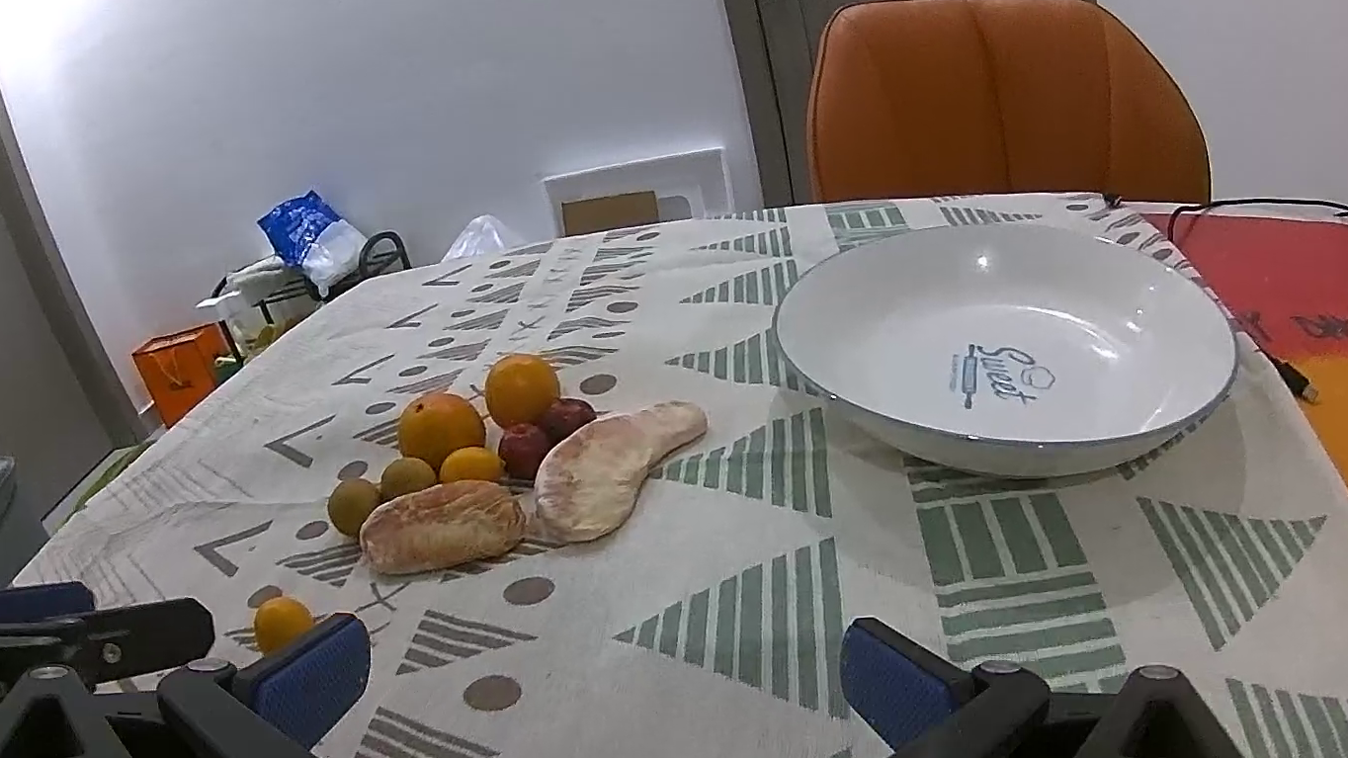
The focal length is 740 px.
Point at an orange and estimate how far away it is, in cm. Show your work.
Pixel: (440, 422)
Edge pixels: (398, 449), (476, 409)
Size in pixels = sqrt((476 - 398)^2 + (449 - 409)^2) = 88 px
Physical size ≈ 4.1 cm
Distance from the camera = focal length * physical size / size in pixels = 740 * 4.1 / 88 = 34.5 cm
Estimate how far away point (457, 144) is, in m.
1.805
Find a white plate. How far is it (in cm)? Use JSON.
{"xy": [1027, 351], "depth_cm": 30.0}
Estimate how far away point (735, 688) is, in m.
0.204
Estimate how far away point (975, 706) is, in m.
0.076
